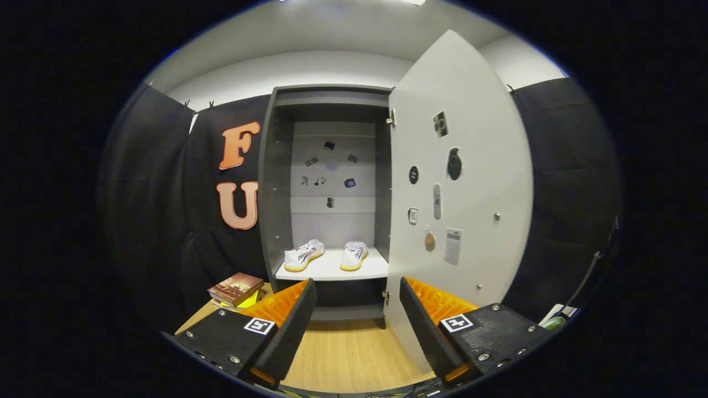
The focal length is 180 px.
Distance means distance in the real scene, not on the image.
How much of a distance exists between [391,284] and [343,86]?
2.210 ft

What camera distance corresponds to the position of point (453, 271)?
212 mm

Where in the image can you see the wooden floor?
[348,353]

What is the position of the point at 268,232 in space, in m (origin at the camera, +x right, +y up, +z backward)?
(-0.238, -0.081, -0.437)

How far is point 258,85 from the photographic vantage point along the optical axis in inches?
33.61

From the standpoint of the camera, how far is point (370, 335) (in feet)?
1.611

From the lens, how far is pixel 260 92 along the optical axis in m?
0.861

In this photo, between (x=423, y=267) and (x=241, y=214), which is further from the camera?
(x=241, y=214)

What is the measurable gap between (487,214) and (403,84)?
0.405 meters

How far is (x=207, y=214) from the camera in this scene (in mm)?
828

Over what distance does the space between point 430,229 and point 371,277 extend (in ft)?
0.925

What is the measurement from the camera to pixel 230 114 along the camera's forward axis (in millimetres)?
827

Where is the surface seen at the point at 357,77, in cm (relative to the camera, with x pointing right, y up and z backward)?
(-0.8, 106.7, -98.7)

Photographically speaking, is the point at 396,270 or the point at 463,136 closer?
the point at 463,136

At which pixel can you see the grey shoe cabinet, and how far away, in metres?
[276, 183], 0.512 metres

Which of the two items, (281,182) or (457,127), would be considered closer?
(457,127)

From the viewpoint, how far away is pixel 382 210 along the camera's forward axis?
0.648m

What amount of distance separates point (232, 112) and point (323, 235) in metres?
1.107

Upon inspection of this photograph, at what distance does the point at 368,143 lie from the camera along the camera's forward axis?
748 mm
